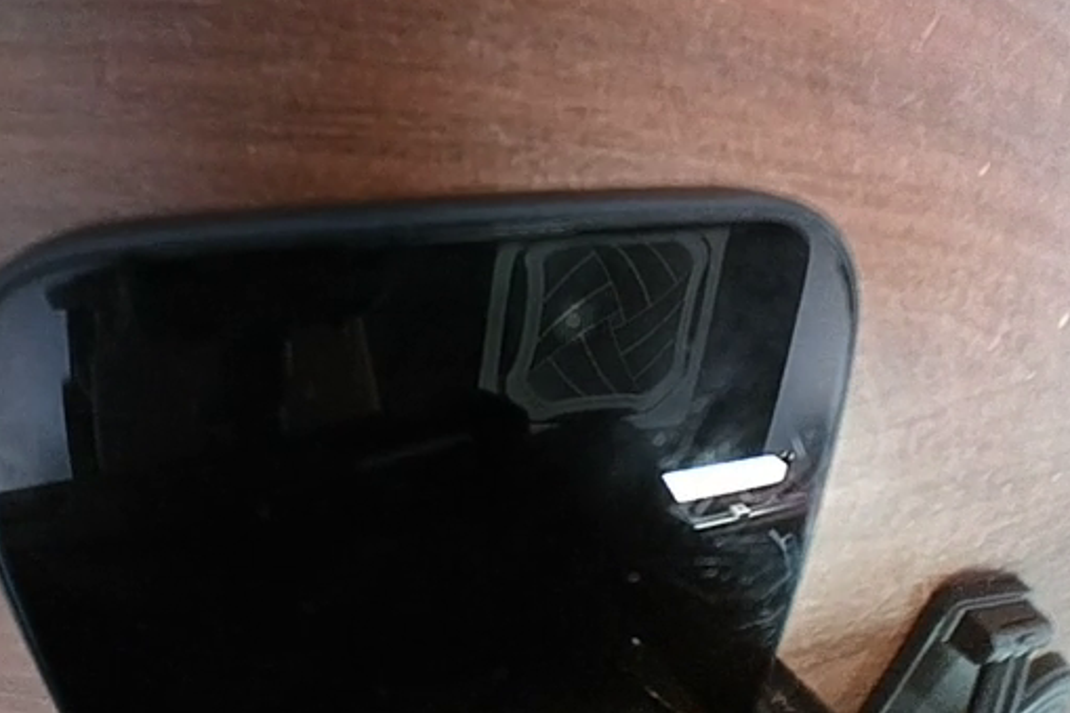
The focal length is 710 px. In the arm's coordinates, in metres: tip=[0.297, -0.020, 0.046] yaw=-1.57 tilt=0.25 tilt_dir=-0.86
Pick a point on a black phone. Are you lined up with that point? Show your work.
Black phone: at (396, 495)
Spot straight below the gripper: (418, 520)
Offset right in the image ≈ -0.004 m
Offset up in the image ≈ 0.010 m
Image right, in the arm's axes = (cos(yaw), sin(yaw)) = (cos(-1.57), sin(-1.57)) = (0.001, -1.000)
Image up, in the arm's axes = (-sin(yaw), cos(yaw)) = (1.000, 0.001)
Move = offset right × image right + offset up × image up = -0.004 × (0.001, -1.000) + 0.010 × (1.000, 0.001) = (0.010, 0.004) m
Target = tip + move = (0.297, -0.020) + (0.010, 0.004) = (0.307, -0.016) m
Length of the move = √(0.010² + 0.004²) = 0.011 m
Lined up (within 0.02 m)? 0.011 < 0.02, so yes
